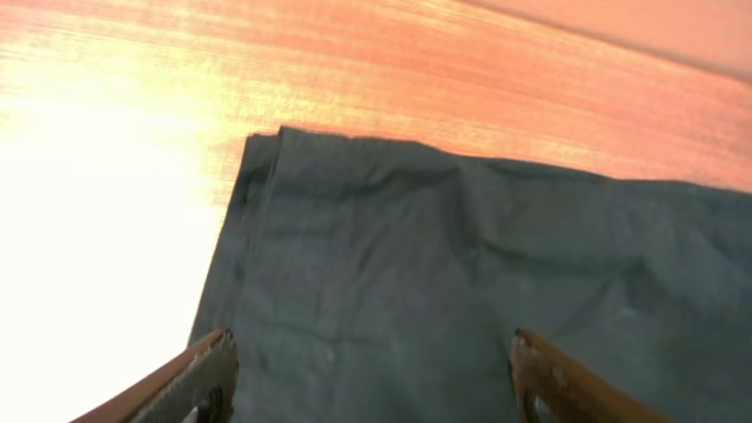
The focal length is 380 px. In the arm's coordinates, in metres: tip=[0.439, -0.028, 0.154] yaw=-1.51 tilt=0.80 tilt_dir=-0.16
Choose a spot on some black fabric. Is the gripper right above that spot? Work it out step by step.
Black fabric: pixel (403, 248)
Where the gripper would land: (316, 341)
Error right in the image ≈ 0.060 m
Error up in the image ≈ 0.067 m
Image right, in the arm's axes = (cos(yaw), sin(yaw)) = (cos(-1.51), sin(-1.51)) = (0.061, -0.998)
Image up, in the arm's axes = (-sin(yaw), cos(yaw)) = (0.998, 0.061)
Move = error right × image right + error up × image up = 0.060 × (0.061, -0.998) + 0.067 × (0.998, 0.061) = (0.071, -0.056) m
Goal = tip + move = (0.439, -0.028) + (0.071, -0.056) = (0.510, -0.084) m
Length of the move = √(0.071² + (-0.056)²) = 0.090 m
Lined up (within 0.02 m)? 0.090 ≥ 0.02, so no
